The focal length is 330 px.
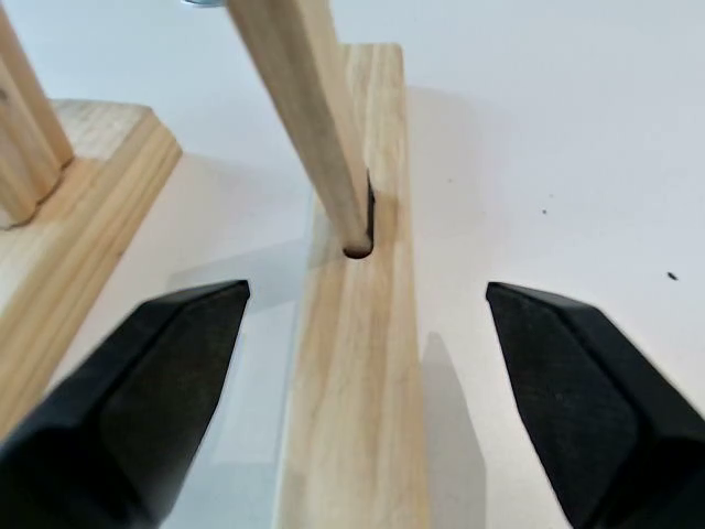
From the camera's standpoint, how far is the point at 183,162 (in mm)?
161

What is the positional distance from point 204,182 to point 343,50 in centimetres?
9.1

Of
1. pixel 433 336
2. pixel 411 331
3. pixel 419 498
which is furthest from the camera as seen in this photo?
pixel 433 336

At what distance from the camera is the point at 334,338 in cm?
8.6

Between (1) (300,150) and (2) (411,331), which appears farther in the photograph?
(2) (411,331)

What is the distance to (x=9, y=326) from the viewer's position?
0.096m

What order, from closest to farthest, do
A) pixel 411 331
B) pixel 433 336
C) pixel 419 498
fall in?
pixel 419 498, pixel 411 331, pixel 433 336

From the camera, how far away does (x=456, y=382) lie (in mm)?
109

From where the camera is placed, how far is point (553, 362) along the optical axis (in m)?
0.068

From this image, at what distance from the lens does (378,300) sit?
0.095m

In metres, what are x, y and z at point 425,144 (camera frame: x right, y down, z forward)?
(0.033, -0.065, 0.161)

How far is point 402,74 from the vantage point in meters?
0.150

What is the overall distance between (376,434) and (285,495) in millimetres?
21

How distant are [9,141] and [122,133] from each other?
0.043m

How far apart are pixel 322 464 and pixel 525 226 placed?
117 millimetres

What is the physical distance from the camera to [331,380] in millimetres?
80

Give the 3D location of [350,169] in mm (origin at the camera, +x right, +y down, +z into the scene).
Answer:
(-2, -26, 77)

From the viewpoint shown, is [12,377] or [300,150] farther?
[12,377]

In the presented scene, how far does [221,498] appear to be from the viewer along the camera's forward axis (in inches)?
3.83

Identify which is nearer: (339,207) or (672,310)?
(339,207)

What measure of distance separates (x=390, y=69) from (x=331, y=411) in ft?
0.485

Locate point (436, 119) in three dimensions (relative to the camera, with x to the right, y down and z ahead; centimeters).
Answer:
(4.0, -8.1, 17.0)

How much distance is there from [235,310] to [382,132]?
0.089 meters
